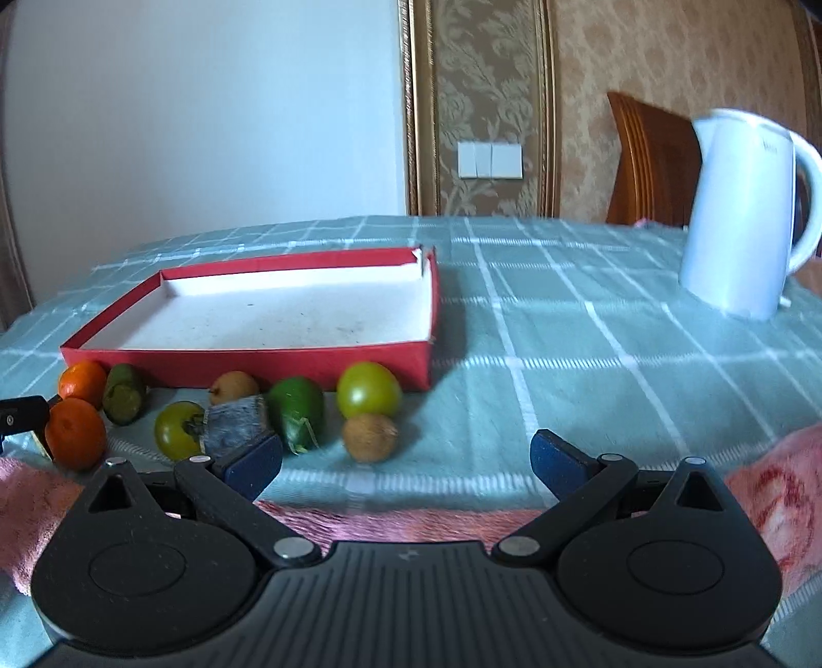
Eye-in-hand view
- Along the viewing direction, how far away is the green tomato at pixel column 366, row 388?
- 19.3 centimeters.
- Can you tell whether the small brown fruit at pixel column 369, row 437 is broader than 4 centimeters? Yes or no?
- No.
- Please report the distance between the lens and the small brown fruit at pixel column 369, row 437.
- 17.1 centimeters.
